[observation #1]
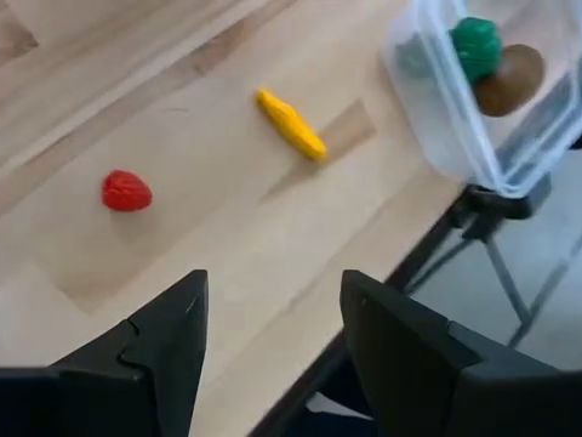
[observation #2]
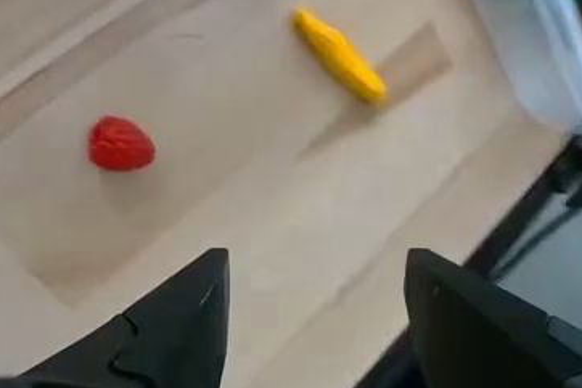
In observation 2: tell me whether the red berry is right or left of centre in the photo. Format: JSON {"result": "left"}
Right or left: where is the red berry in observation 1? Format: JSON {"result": "left"}
